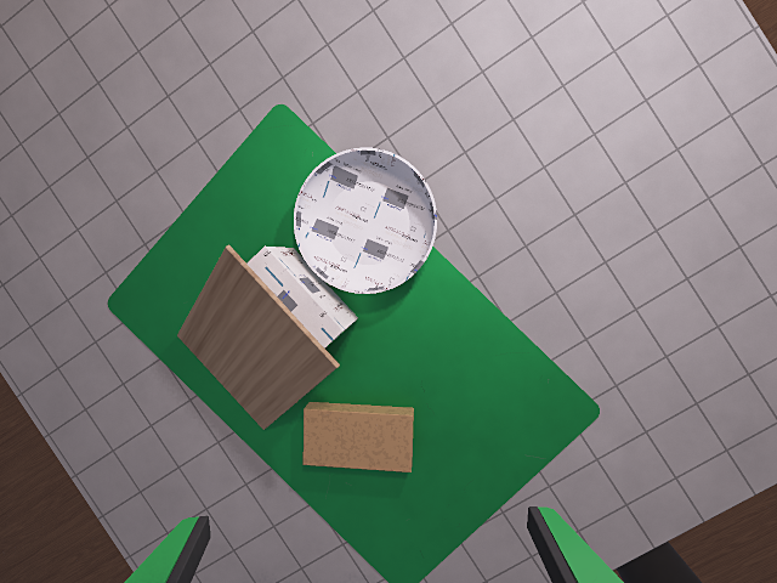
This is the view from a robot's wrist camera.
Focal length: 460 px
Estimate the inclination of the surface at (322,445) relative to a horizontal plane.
0°
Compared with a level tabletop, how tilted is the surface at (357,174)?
33°
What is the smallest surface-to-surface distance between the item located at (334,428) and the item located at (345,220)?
117mm
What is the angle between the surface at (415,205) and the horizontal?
34°
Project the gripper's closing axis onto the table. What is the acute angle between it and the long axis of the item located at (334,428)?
2°
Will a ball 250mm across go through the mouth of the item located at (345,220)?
No
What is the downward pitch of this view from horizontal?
83°
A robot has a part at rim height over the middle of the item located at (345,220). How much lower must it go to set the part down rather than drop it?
26mm
